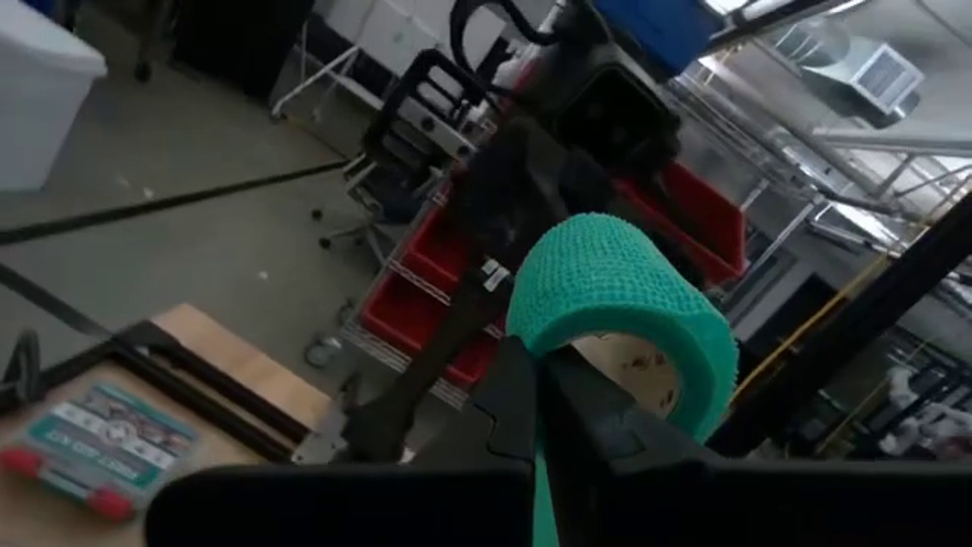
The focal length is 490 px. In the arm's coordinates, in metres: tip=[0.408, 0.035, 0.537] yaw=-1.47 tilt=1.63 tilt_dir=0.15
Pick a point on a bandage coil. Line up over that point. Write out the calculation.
Bandage coil: at (623, 304)
Where the gripper would land: (534, 363)
Offset right in the image: about 0.006 m
Offset up in the image: about -0.005 m, after correcting for the viewing angle (in raw pixels, the point is above the landing spot)
Image right, in the arm's axes = (cos(yaw), sin(yaw)) = (cos(-1.47), sin(-1.47)) = (0.101, -0.995)
Image up, in the arm's axes = (-sin(yaw), cos(yaw)) = (0.995, 0.101)
Move = offset right * image right + offset up * image up = 0.006 * (0.101, -0.995) + (-0.005) * (0.995, 0.101) = (-0.004, -0.006) m
Target = tip + move = (0.408, 0.035) + (-0.004, -0.006) = (0.404, 0.029) m
Length of the move = sqrt((-0.004)^2 + (-0.006)^2) = 0.007 m
Already lined up (within 0.02 m)? 0.007 < 0.02, so yes
